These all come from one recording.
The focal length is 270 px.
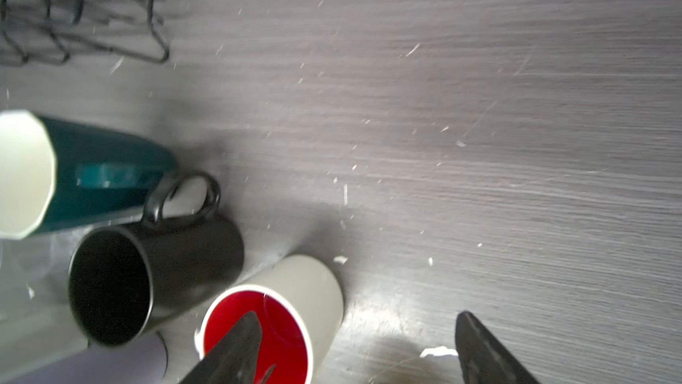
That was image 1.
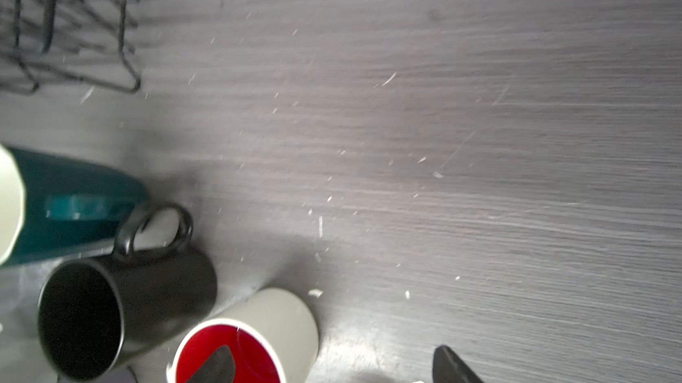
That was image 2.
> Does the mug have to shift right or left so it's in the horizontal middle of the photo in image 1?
right
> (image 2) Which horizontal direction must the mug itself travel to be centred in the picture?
right
